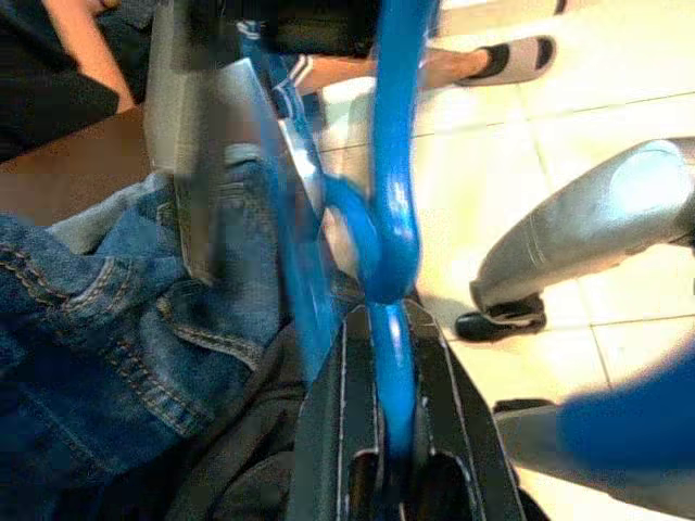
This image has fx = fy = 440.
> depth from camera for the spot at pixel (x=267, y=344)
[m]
Approximately 0.269 m.
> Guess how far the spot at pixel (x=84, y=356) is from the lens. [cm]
Approximately 21.6 cm.
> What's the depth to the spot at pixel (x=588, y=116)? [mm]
Approximately 1175 mm.
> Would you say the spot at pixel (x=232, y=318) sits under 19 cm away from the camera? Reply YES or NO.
NO.
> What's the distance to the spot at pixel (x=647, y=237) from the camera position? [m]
Approximately 0.338 m.
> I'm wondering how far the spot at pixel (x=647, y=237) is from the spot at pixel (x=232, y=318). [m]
Approximately 0.312 m.
